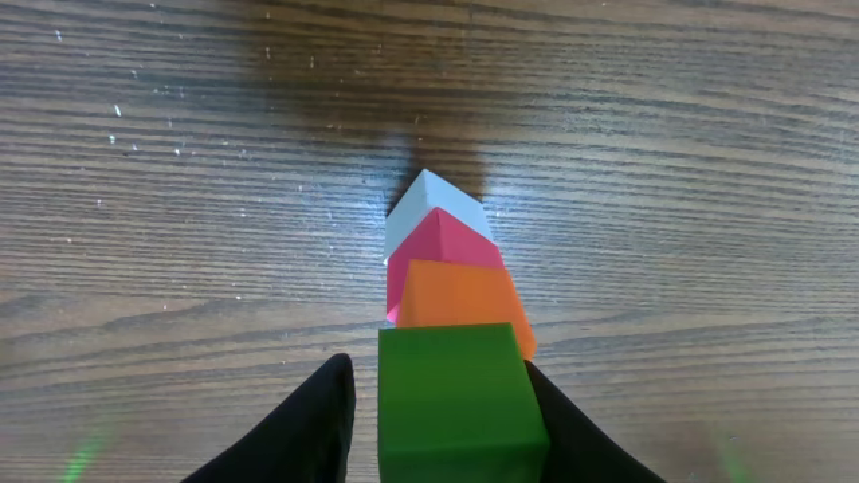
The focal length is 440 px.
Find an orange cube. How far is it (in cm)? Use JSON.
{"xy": [458, 294], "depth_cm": 9.9}
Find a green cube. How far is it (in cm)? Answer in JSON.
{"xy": [463, 435], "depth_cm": 7.0}
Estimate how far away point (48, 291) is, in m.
0.181
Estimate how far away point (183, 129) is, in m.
0.144
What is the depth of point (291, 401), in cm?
7.7
